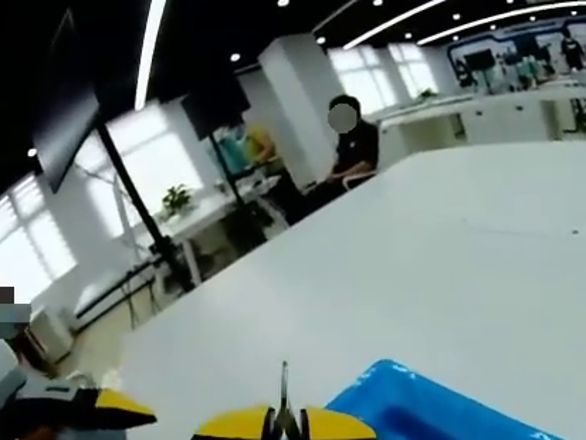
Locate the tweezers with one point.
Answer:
(284, 391)

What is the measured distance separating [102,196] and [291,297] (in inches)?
152.85

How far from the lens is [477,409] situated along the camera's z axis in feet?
0.407

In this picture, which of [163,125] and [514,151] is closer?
[514,151]

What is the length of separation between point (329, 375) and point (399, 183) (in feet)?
2.125

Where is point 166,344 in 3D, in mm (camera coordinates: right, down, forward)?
(-233, 223, 479)

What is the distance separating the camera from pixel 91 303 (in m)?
0.610

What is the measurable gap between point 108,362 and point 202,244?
4.743ft

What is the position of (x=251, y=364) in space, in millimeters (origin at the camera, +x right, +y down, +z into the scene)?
(-51, 179, 341)

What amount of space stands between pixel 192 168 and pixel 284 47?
2088mm

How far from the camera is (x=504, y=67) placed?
3.654 meters

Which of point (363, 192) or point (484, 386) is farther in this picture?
point (363, 192)

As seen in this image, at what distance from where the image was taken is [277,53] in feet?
11.837

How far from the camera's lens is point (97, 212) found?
131.92 inches

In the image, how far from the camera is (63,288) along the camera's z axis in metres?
3.068

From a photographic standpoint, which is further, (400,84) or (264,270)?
(400,84)

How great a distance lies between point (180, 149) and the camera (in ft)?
12.912

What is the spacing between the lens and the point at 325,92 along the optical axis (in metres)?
3.815
